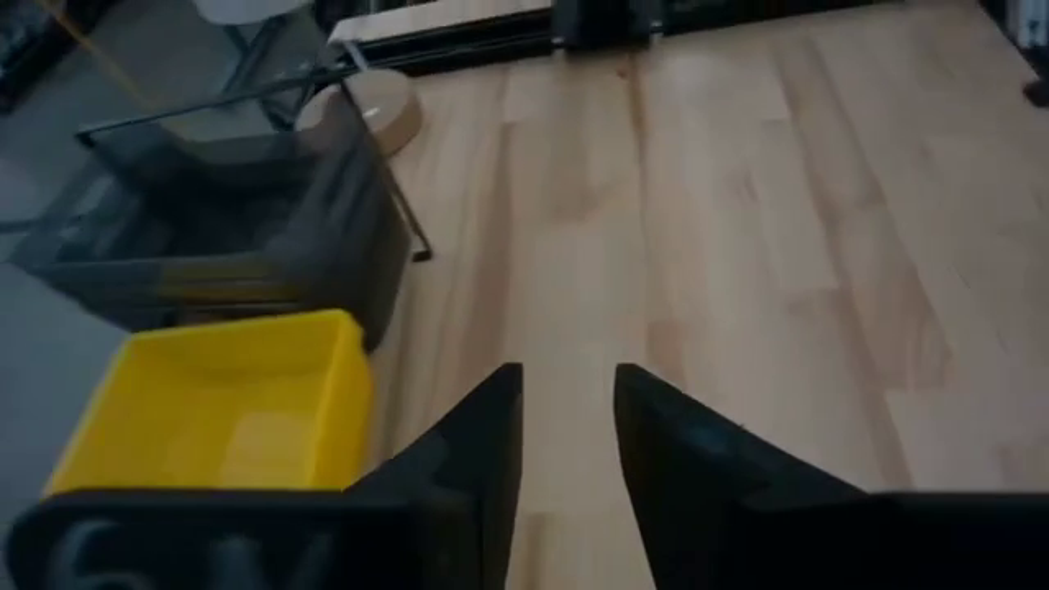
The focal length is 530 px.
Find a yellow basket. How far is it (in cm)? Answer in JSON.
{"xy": [215, 408], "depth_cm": 39.2}
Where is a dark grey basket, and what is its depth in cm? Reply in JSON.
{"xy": [230, 213], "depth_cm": 43.4}
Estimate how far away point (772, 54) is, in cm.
55.4
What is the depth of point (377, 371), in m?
0.433
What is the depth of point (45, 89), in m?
3.232
